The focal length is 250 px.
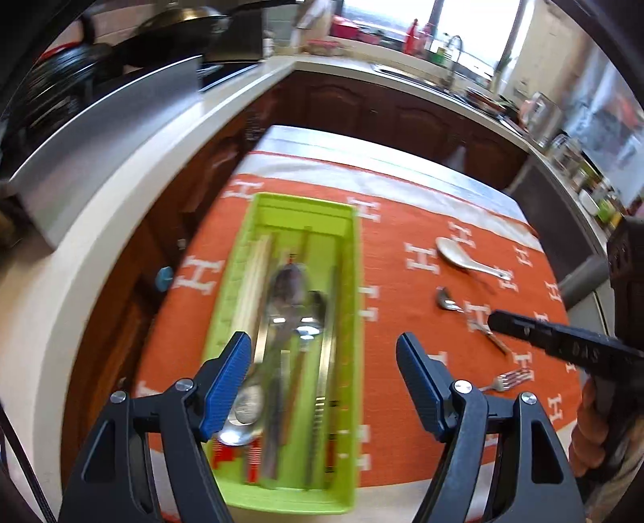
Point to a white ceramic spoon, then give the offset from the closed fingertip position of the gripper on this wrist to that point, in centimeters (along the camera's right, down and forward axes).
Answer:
(463, 256), offset (21.0, -6.1, 19.1)

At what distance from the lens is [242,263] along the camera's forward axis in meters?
0.240

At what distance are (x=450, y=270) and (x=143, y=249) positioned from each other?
1.330 feet

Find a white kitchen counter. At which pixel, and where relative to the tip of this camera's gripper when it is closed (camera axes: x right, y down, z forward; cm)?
(132, 193), offset (-18.3, -11.3, 5.1)

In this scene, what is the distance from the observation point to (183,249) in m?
0.356

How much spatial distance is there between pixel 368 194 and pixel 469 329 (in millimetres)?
247

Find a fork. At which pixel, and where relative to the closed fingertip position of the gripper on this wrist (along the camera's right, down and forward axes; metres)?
(509, 378), offset (0.244, 0.101, 0.099)

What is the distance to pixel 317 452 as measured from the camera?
17.2 cm

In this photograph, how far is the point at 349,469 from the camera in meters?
0.136

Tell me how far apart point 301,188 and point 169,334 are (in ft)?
0.875

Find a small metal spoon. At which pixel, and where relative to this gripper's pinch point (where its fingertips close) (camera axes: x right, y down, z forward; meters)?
[467,310], offset (0.191, 0.013, 0.150)

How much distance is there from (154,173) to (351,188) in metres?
0.282

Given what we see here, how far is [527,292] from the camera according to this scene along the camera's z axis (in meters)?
0.323

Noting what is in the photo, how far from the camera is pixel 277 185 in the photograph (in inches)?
13.74

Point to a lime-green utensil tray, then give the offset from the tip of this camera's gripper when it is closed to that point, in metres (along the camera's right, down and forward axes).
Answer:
(346, 282), offset (0.026, -0.026, 0.119)

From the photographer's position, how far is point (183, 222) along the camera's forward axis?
1.120 feet

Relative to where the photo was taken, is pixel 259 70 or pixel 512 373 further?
pixel 259 70

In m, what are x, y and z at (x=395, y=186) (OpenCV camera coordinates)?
(0.131, -0.152, 0.400)

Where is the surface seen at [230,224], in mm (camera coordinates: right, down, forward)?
(-113, -62, 294)

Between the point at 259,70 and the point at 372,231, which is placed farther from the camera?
the point at 259,70

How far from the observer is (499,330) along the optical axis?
0.156 meters

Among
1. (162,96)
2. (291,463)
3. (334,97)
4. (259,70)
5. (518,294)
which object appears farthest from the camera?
(334,97)
